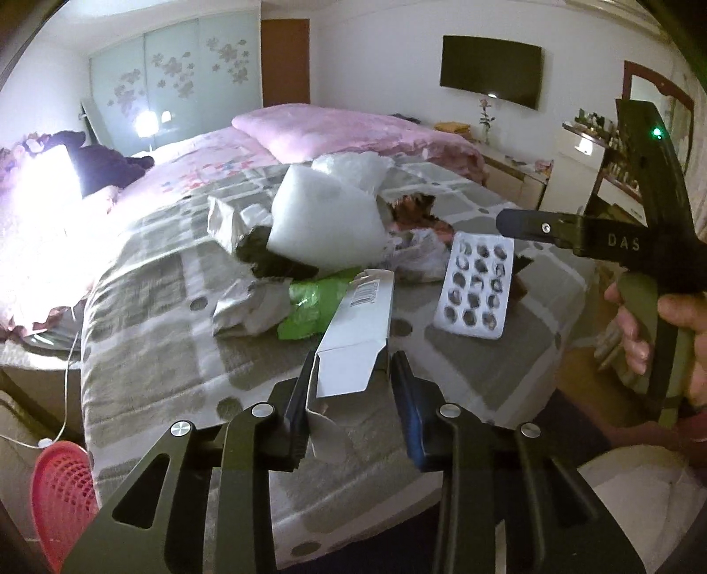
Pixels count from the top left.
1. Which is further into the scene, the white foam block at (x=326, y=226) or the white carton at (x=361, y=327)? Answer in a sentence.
Checking the white foam block at (x=326, y=226) against the white carton at (x=361, y=327), the farther from the camera turns out to be the white foam block.
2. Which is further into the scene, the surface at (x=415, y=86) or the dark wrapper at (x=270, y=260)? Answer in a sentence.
Checking the surface at (x=415, y=86) against the dark wrapper at (x=270, y=260), the farther from the camera turns out to be the surface at (x=415, y=86).
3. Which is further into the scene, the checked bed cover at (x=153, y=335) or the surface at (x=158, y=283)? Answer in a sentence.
Checking the checked bed cover at (x=153, y=335) against the surface at (x=158, y=283), the farther from the camera turns out to be the surface at (x=158, y=283).
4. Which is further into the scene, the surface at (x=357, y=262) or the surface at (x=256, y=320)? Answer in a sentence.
Checking the surface at (x=357, y=262) against the surface at (x=256, y=320), the farther from the camera turns out to be the surface at (x=357, y=262).
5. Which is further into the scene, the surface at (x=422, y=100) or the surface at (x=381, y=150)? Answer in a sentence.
Checking the surface at (x=422, y=100) against the surface at (x=381, y=150), the farther from the camera turns out to be the surface at (x=422, y=100).
